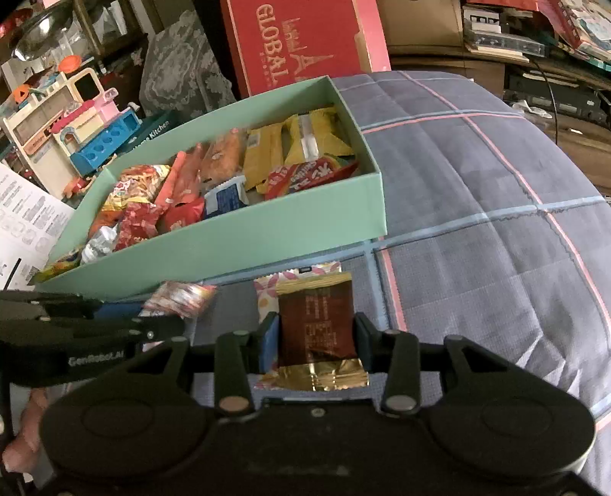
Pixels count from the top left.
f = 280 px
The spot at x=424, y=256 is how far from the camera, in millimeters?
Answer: Its depth is about 186 millimeters.
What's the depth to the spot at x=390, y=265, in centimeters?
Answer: That's 19 centimeters.
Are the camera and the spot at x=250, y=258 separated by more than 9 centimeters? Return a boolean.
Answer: true
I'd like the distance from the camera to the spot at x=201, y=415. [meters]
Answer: The camera is 0.05 meters from the spot at x=201, y=415.
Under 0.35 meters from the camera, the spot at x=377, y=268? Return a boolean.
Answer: true
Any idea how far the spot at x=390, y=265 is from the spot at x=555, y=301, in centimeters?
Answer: ~12 centimeters
